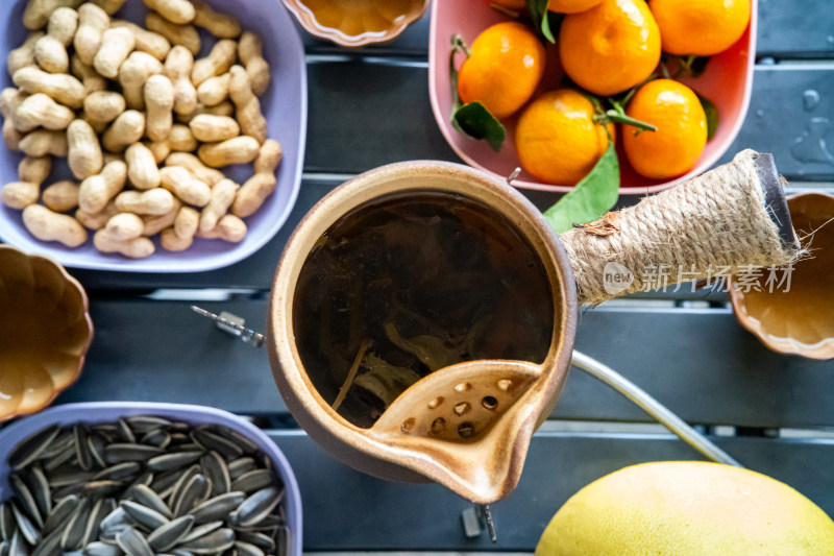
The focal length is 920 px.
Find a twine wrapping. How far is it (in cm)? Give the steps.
Position in the image: (679, 235)
Edge pixels: (572, 266), (766, 210)
Size in the image = sqrt((766 - 572)**2 + (266 - 210)**2) = 202 px
True size ~ 7.7 cm
Depth = focal length * true size / size in the image = 920 * 7.7 / 202 = 35.1 cm
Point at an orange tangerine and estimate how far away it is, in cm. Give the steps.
Position in the image: (503, 68)
Edge pixels: (482, 103), (526, 26)
Size in the image = sqrt((526 - 482)**2 + (103 - 26)**2) = 89 px
True size ~ 4.0 cm
Depth = focal length * true size / size in the image = 920 * 4.0 / 89 = 41.3 cm
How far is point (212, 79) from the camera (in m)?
0.438
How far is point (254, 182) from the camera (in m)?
0.437
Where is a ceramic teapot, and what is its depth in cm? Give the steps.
Position in the image: (480, 384)
Edge pixels: (279, 384), (780, 192)
Size in the image = sqrt((780 - 279)**2 + (384 - 192)**2) = 537 px
True size ~ 19.5 cm
Depth = focal length * true size / size in the image = 920 * 19.5 / 537 = 33.4 cm
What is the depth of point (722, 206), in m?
0.340
